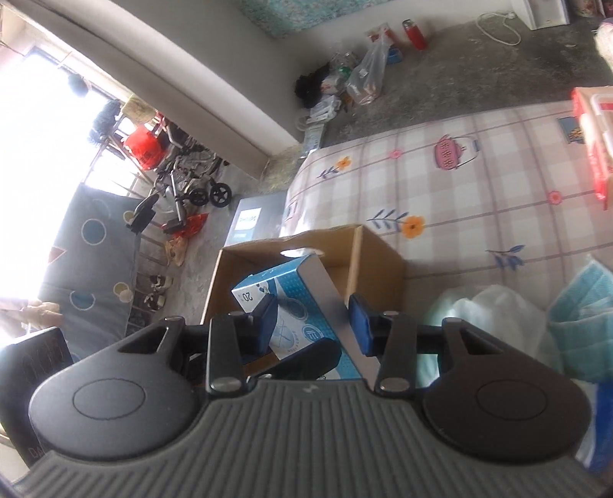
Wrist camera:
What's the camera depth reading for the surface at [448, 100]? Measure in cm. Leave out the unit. 104.1
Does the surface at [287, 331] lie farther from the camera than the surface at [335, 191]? No
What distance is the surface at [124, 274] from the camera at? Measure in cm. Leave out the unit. 198.4
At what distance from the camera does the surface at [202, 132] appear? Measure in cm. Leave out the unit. 147.9
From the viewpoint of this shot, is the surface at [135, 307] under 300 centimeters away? Yes
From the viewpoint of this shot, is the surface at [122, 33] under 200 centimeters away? Yes
